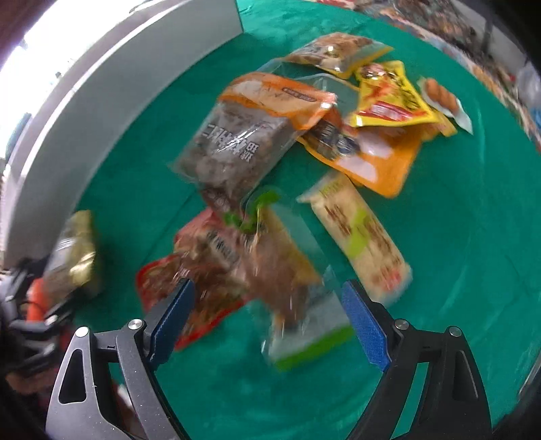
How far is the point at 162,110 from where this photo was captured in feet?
0.662

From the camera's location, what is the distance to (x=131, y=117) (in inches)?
7.37

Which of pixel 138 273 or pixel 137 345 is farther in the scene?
pixel 138 273

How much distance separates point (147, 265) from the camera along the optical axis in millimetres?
153

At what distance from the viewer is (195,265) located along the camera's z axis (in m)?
0.142

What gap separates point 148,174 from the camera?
18.0cm

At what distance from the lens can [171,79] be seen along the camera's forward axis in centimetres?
19.4

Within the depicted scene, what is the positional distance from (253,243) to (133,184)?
0.476 ft

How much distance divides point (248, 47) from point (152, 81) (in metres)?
0.146

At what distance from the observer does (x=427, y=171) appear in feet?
0.477

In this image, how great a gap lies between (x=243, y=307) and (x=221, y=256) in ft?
0.130

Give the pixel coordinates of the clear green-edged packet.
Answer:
[298,298]

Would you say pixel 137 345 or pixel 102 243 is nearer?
pixel 137 345

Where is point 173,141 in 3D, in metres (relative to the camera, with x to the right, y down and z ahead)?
(-0.095, -0.084, 0.185)

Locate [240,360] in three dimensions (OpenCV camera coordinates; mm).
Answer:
(-20, 100, 131)

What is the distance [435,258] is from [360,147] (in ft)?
0.359

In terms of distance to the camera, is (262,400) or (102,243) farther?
(102,243)

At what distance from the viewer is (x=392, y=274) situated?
4.71 inches
